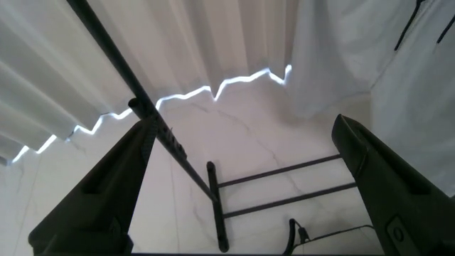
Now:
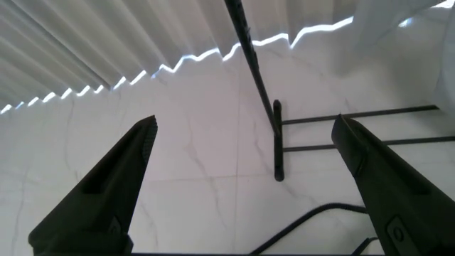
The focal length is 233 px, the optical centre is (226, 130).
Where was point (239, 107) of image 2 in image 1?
[171, 171]
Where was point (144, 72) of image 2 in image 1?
[54, 136]
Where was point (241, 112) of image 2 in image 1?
[174, 177]
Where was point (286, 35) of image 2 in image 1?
[209, 87]
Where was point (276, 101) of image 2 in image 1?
[209, 163]
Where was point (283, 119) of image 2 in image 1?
[219, 182]
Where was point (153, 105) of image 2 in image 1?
[70, 178]
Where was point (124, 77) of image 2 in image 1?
[26, 147]
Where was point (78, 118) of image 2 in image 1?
out of view
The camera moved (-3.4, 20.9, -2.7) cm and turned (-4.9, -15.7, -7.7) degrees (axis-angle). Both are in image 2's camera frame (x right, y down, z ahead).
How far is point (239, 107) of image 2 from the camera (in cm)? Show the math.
In image 1: (171, 171)
Lens distortion: small
With the camera's turn undone = (171, 171) rotated by (4.9, 15.7, 7.7) degrees = (232, 147)
Parallax in y = 147 − 107 = 40 px
Pixels from centre = 147 − 130 = 17 px
Depth = (focal length × move down − pixels from centre × move ahead) / parallax = (233 × 20.9 − 17 × (-2.7)) / 40 = (4869.7 − (-45.9)) / 40 = 4915.6 / 40 = 122.9 cm
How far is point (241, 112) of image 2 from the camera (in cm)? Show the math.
In image 1: (174, 177)
Lens distortion: small
With the camera's turn undone = (174, 177) rotated by (4.9, 15.7, 7.7) degrees = (235, 153)
Parallax in y = 153 − 112 = 41 px
Pixels from centre = 153 − 130 = 23 px
Depth = (focal length × move down − pixels from centre × move ahead) / parallax = (233 × 20.9 − 23 × (-2.7)) / 41 = (4869.7 − (-62.1)) / 41 = 4931.8 / 41 = 120.3 cm
